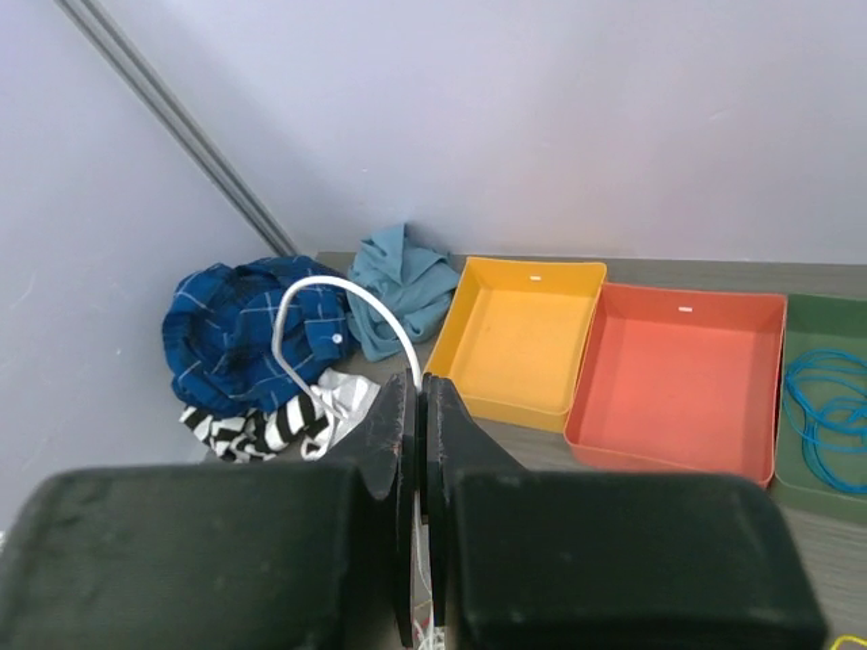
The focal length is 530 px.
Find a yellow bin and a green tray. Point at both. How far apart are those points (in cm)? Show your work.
Yellow bin: pixel (512, 337), depth ≈ 69.1 cm
Green tray: pixel (820, 321), depth ≈ 54.0 cm
Difference in the image plane ≈ 29.6 cm
Depth difference = 69.1 − 54.0 = 15.1 cm
Total distance = √(difference in the image plane² + depth difference²) = √(29.6² + 15.1²) = 33.2 cm
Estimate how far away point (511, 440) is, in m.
0.612
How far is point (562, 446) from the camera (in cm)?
58.7
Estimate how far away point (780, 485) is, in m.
0.445
